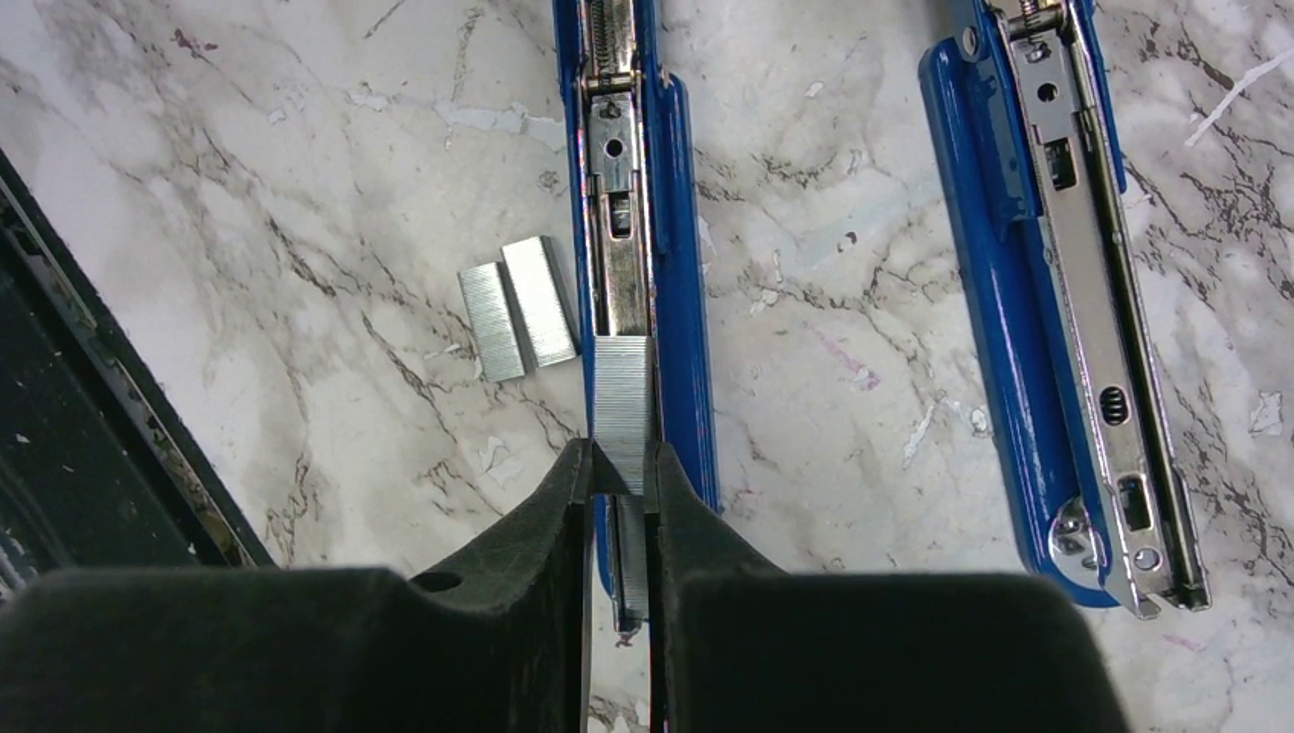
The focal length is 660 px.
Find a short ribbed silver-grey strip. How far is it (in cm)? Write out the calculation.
Pixel: (482, 278)
Opposite edges: (479, 267), (504, 378)
Apparent span = sqrt((504 - 479)^2 + (378 - 267)^2) = 114 px
Physical span: about 3.2 cm
Depth = focal length * physical span / apparent span = 660 * 3.2 / 114 = 18.5 cm
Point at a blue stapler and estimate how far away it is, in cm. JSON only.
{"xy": [1012, 75], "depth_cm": 13.9}
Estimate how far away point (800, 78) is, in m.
0.172
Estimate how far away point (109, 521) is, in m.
0.226
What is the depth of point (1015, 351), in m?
0.165
